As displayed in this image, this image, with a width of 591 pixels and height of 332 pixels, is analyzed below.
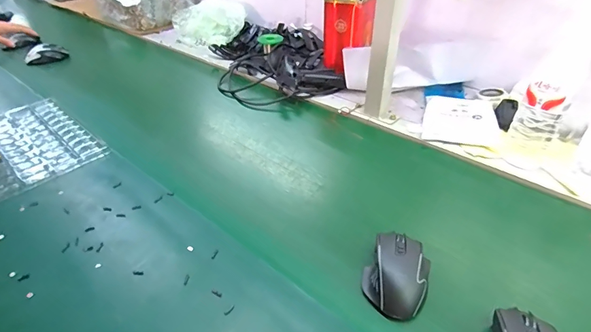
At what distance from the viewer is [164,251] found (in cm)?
51.0

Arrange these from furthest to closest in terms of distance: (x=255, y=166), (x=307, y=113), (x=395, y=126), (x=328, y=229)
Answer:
(x=307, y=113)
(x=395, y=126)
(x=255, y=166)
(x=328, y=229)

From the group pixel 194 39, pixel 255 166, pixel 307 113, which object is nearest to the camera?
pixel 255 166

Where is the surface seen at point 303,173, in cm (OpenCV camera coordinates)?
(1.3, 1.3, 65.7)

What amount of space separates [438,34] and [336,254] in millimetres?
645

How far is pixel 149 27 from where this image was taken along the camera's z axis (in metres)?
1.26

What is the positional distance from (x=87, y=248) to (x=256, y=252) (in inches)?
9.22

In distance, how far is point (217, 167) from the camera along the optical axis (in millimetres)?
660

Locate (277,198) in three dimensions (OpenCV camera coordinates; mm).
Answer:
(-29, 52, 603)

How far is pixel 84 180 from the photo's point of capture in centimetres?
63.6

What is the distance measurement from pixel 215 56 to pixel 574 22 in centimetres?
83.2

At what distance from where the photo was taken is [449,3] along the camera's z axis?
2.855ft

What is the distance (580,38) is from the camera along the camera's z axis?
0.75 meters

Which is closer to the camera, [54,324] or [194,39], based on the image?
[54,324]

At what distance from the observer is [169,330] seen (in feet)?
1.38

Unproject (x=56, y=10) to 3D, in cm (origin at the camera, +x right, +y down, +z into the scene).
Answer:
(-101.9, -66.3, 155.6)

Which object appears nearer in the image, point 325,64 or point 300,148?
point 300,148

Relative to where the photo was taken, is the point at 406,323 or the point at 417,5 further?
the point at 417,5

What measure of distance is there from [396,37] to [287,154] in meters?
0.30

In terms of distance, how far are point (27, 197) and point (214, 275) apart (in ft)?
1.19

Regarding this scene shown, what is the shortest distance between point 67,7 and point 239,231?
150.9cm

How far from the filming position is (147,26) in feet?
4.13

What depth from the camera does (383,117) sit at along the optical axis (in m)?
0.79
